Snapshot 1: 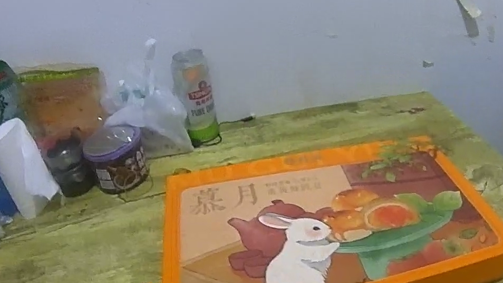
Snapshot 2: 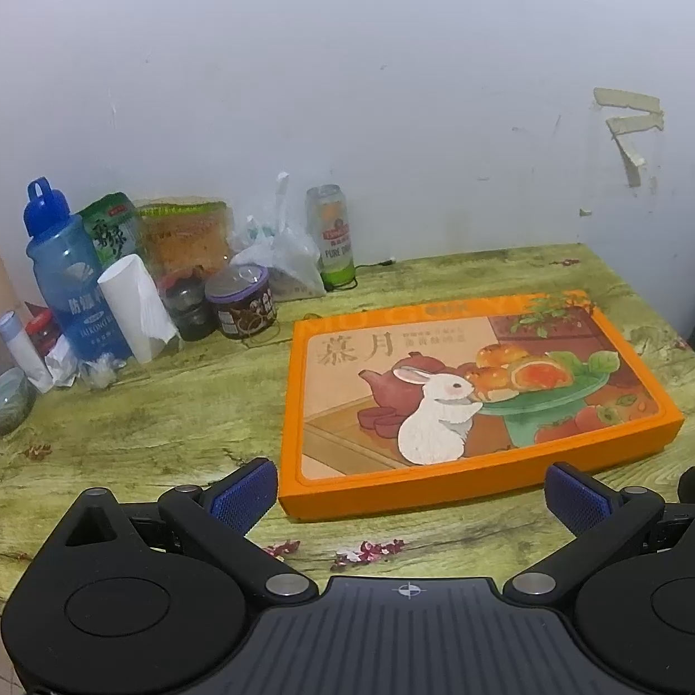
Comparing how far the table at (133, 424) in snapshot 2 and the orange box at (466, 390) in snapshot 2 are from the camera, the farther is the table.
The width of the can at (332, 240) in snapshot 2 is 6.2 cm.
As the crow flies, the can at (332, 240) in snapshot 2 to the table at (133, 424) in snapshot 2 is 40.5 cm.
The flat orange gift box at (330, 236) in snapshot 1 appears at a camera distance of 42.9 cm.
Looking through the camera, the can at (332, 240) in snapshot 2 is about 62.4 cm away.
